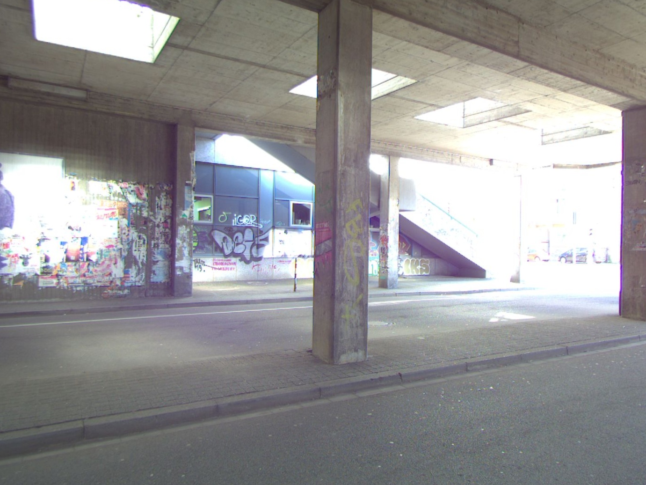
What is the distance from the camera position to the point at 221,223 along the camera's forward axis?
1669 centimetres

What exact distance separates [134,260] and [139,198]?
1.56m

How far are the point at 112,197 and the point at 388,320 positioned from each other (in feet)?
25.0

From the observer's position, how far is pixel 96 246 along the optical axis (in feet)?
37.9

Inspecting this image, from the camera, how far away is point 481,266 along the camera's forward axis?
68.9 feet

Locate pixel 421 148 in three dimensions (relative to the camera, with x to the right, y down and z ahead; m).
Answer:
(3.58, -3.28, 16.64)

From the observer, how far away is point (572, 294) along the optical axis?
46.1ft

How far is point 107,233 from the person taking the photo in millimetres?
11679

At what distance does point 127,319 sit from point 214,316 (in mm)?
1629

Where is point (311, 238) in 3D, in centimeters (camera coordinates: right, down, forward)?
(-13, -4, 558)

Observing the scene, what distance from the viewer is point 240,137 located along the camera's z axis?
17.0m

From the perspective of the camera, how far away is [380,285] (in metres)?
15.5

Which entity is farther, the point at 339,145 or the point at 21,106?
the point at 21,106

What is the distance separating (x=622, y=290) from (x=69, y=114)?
1294 cm

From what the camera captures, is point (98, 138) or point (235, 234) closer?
point (98, 138)

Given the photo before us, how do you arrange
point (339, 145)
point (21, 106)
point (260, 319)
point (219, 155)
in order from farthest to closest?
point (219, 155) → point (21, 106) → point (260, 319) → point (339, 145)

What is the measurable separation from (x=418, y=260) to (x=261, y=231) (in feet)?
26.1

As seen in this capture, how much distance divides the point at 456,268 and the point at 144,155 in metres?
15.6

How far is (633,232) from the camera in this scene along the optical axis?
29.3ft

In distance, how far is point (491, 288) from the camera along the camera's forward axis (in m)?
16.7

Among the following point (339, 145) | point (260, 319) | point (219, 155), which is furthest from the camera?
point (219, 155)

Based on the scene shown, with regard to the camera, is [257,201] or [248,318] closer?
[248,318]

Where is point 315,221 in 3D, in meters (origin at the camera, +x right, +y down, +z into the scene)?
(-0.09, -0.24, 5.54)
